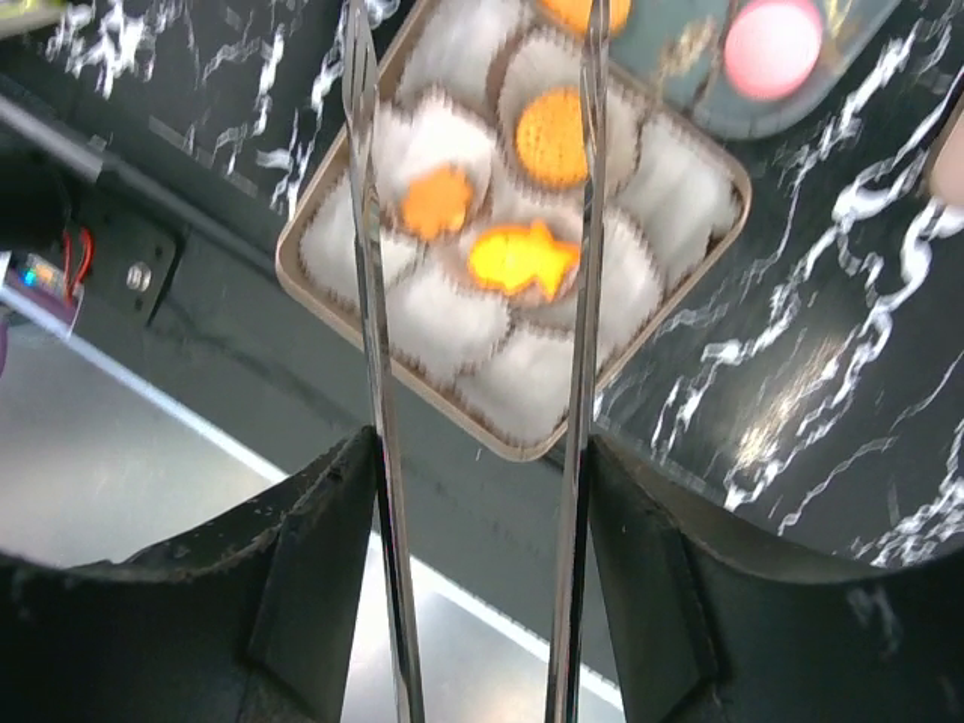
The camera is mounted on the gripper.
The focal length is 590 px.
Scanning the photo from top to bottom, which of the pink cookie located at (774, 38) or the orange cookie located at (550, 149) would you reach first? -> The pink cookie.
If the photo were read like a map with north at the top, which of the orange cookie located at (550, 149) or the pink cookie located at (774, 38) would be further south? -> The orange cookie.
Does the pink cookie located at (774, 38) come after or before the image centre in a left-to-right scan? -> After.
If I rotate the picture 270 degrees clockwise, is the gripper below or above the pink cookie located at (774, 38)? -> Below.
